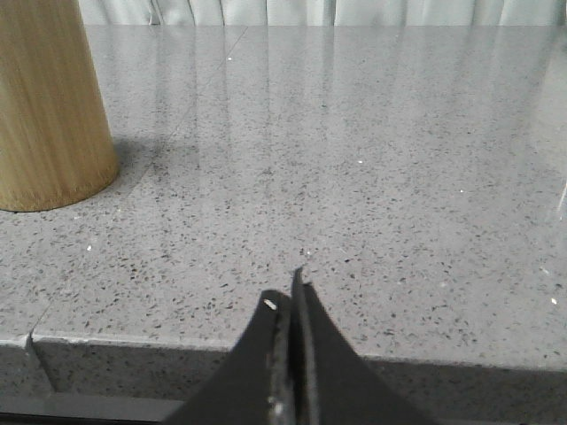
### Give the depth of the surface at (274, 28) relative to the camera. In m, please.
Roughly 0.693 m.

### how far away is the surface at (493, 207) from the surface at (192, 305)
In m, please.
Around 0.181 m.

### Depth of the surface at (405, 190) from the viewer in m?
I'd say 0.276 m.

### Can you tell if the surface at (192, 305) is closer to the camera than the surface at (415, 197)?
yes

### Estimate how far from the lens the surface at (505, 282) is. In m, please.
Looks like 0.206 m.

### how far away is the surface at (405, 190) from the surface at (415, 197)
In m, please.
It comes to 0.010 m.

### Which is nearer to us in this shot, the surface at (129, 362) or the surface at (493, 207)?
Should be the surface at (129, 362).

